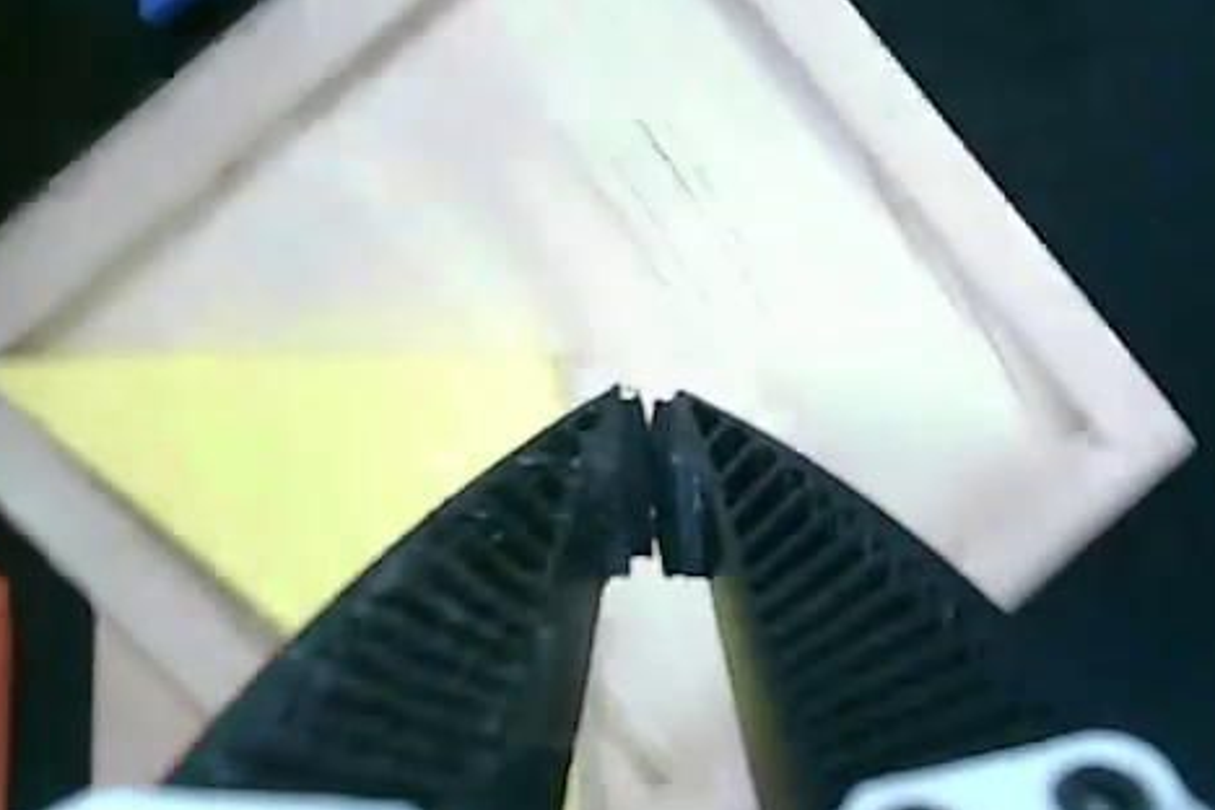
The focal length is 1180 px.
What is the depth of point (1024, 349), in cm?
17.0
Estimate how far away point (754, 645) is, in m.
0.095
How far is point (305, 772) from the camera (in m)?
0.080
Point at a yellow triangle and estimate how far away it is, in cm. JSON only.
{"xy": [284, 466], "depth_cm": 15.9}
